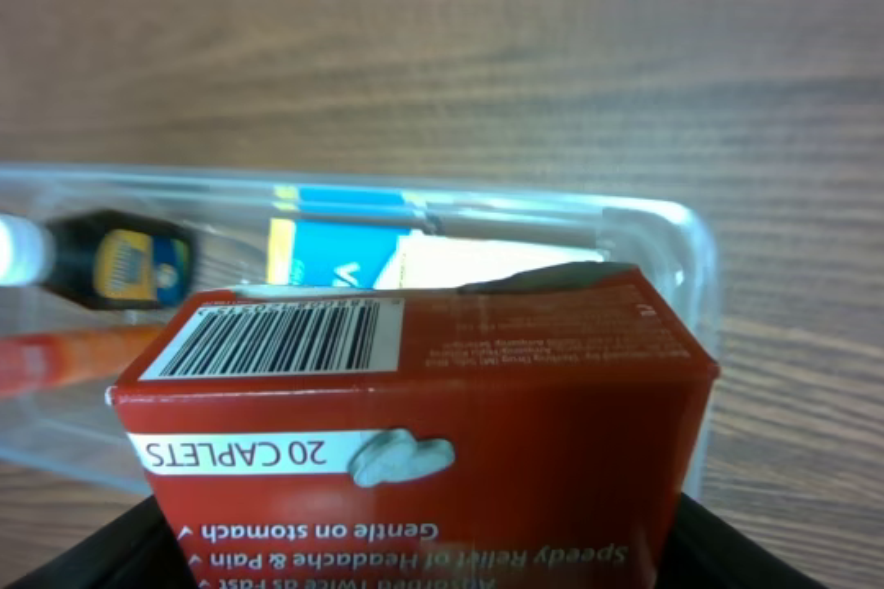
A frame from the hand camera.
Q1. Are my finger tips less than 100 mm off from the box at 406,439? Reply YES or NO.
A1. YES.

